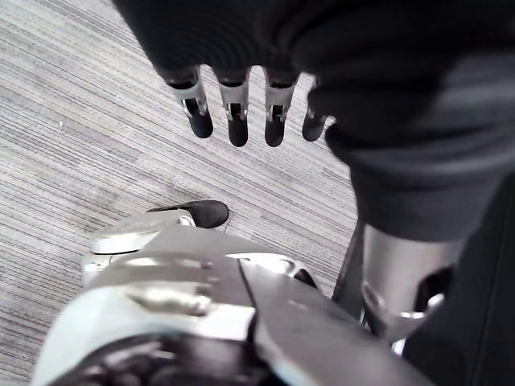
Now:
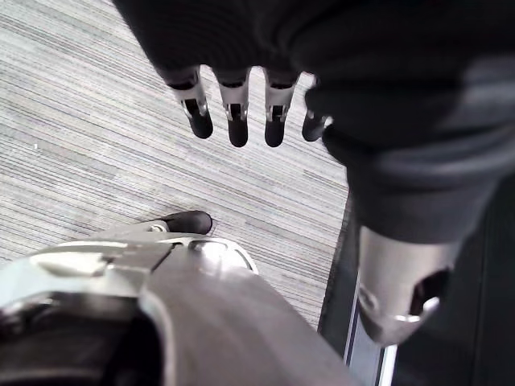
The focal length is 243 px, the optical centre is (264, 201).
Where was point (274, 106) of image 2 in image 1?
on the gripper
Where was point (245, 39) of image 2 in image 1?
on the gripper
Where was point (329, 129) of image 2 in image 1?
on the gripper
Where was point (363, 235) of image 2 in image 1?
on the gripper
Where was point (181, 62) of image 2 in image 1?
on the gripper
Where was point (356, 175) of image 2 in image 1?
on the gripper
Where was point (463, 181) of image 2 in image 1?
on the gripper
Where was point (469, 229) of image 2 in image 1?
on the gripper
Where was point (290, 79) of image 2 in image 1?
on the gripper
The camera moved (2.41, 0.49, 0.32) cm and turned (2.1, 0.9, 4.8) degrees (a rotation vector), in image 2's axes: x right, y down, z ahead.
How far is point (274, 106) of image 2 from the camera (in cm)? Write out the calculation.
In image 1: it moves with the camera, so can't triangulate
Depth by eye ≈ 15.4 cm
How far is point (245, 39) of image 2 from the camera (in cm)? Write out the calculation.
In image 1: it moves with the camera, so can't triangulate
Depth by eye ≈ 7.2 cm
